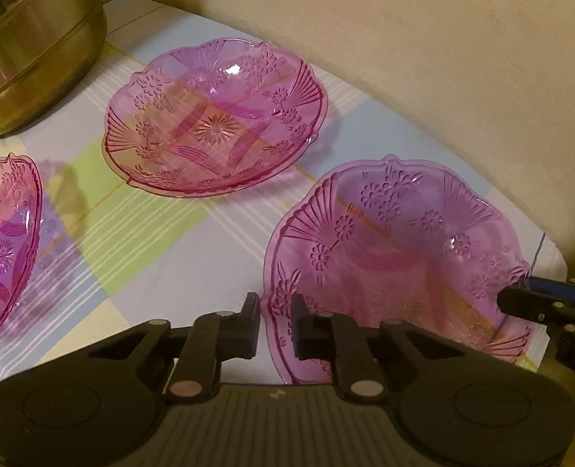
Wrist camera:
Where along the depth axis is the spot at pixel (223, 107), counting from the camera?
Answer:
The spot at pixel (223, 107) sits about 26.8 centimetres away.
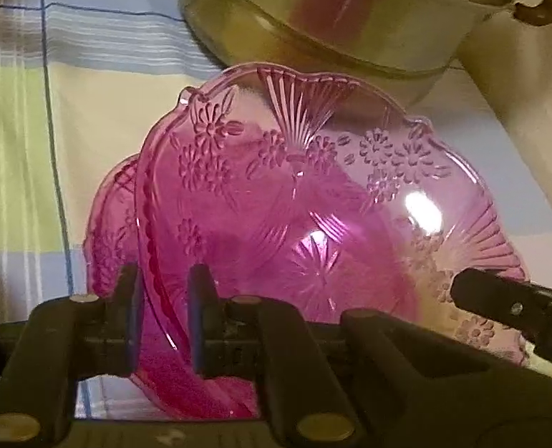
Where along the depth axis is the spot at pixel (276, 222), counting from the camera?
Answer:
The spot at pixel (276, 222) sits about 24.0 centimetres away.
